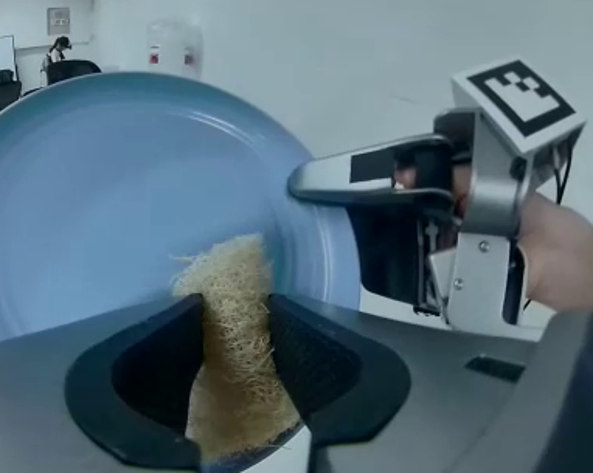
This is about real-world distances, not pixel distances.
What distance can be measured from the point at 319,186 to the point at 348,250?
52mm

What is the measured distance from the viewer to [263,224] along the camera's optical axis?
0.578 feet

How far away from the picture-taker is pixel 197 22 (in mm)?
883

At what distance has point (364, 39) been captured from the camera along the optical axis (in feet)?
1.904

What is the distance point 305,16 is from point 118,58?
8.815 feet

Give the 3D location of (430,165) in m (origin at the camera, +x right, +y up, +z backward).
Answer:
(0.084, 0.040, -0.138)

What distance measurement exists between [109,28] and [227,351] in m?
3.864

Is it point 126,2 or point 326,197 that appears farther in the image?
point 126,2

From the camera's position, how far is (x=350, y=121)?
73.8cm

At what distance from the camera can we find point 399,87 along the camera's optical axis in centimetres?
60.3

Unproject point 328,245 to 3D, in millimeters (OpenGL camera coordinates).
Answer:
(23, -7, -178)

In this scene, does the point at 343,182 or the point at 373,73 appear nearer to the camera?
the point at 343,182

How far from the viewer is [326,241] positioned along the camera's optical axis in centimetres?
17.9

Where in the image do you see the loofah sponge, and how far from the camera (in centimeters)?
(228, 320), 10.3 centimeters

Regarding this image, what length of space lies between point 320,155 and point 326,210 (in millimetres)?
738

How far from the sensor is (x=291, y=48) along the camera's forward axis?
71.9 centimetres

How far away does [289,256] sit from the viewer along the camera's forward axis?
0.578 ft

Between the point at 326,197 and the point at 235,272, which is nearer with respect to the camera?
the point at 235,272
